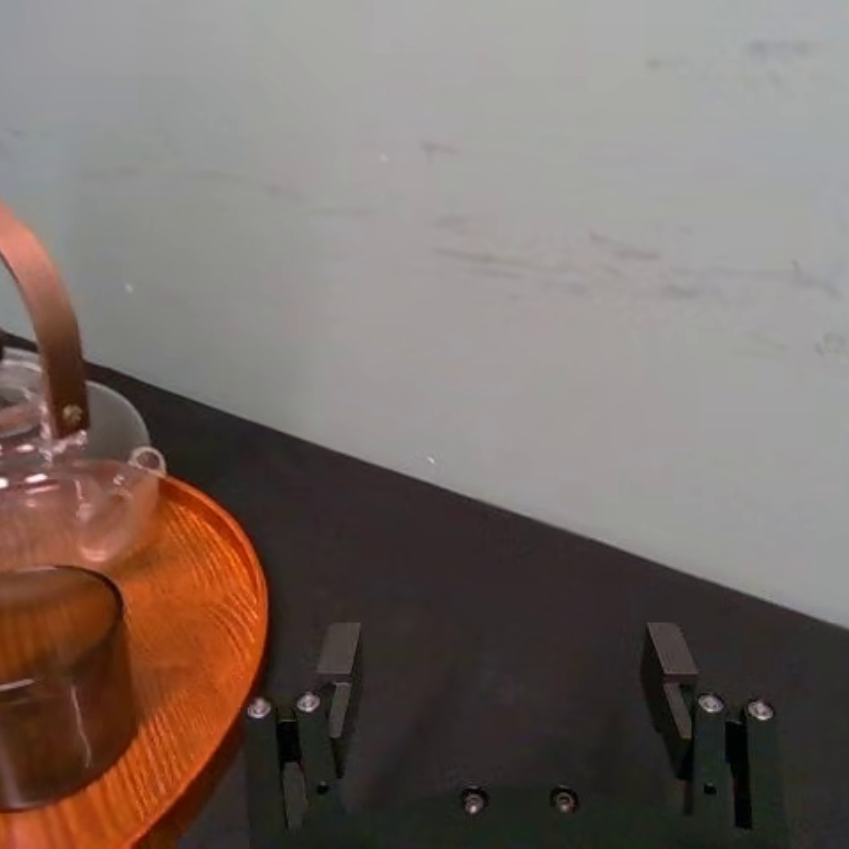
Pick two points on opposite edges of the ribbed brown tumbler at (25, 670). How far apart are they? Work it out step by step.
Physical span ~ 8.8 cm
Endpoints: (1, 573), (58, 798)
Apparent span = sqrt((58 - 1)**2 + (798 - 573)**2) = 232 px
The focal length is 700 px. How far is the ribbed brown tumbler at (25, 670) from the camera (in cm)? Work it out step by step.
Depth = focal length * physical span / apparent span = 700 * 8.8 / 232 = 26.6 cm
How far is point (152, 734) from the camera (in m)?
0.280
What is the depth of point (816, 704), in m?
0.336
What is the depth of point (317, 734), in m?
0.148
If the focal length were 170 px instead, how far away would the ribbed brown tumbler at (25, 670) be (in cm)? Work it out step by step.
Depth = focal length * physical span / apparent span = 170 * 8.8 / 232 = 6.4 cm
